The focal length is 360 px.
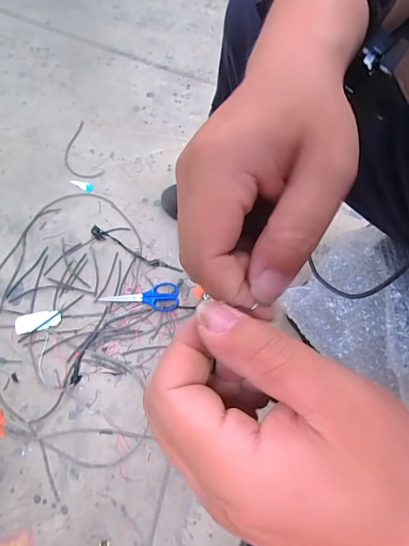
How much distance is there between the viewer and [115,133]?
88.2 centimetres

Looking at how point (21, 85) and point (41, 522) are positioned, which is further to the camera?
point (21, 85)

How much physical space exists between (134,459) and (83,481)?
3.79 inches

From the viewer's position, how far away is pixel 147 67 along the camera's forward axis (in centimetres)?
96.4

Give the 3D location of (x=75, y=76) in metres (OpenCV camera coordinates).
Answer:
(-0.348, -0.530, 0.980)

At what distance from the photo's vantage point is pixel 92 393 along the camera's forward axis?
0.696 m

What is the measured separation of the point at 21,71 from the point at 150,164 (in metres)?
0.485

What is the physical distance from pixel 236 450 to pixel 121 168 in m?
0.835

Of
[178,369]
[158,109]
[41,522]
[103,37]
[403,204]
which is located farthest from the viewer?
[103,37]

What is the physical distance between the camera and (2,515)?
0.642 meters

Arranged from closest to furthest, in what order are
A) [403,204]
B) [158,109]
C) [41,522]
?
[403,204]
[41,522]
[158,109]

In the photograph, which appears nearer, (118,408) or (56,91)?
(118,408)

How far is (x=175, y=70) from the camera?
37.39 inches

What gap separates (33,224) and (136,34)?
1.977 ft

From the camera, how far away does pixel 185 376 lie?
5.13 inches

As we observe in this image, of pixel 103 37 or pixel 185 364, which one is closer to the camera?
pixel 185 364

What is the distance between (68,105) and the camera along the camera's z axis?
95.1 centimetres

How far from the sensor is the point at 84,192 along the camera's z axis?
2.771ft

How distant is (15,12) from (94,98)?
0.406 metres

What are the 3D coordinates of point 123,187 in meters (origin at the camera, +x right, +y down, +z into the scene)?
(-0.190, -0.200, 0.846)

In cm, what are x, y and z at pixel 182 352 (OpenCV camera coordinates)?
(-0.8, 3.0, 13.5)

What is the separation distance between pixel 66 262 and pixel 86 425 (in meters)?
0.334

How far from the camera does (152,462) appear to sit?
66.3cm
